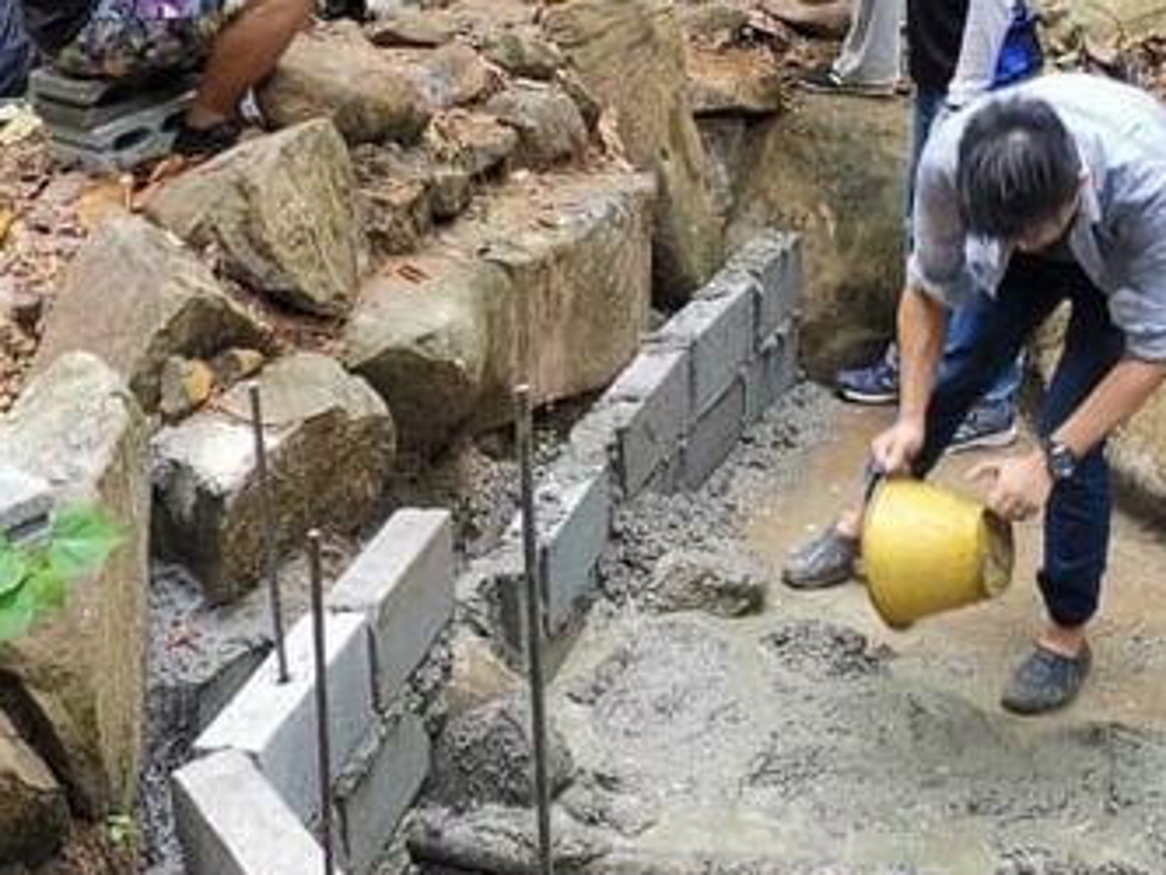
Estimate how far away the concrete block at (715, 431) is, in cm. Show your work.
Edge pixels: (744, 374), (674, 491)
Actual size ≈ 39.3 cm
Size in the image = √((744 − 674)² + (491 − 374)²) = 136 px
Focal length ≈ 1860 px
Distance from the camera = focal length × actual size ÷ size in the image = 1860 × 39.3 ÷ 136 = 537.5 cm
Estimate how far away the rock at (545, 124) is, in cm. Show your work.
Edge pixels: (519, 79), (563, 166)
Actual size ≈ 27.5 cm
Size in the image = √((563 − 519)² + (166 − 79)²) = 97 px
Distance from the camera = focal length × actual size ÷ size in the image = 1860 × 27.5 ÷ 97 = 527.3 cm
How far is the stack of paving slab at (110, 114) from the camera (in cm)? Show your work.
Edge pixels: (26, 97), (188, 106)
Actual size ≈ 39.2 cm
Size in the image = √((188 − 26)² + (106 − 97)²) = 162 px
Distance from the camera = focal length × actual size ÷ size in the image = 1860 × 39.2 ÷ 162 = 450.1 cm
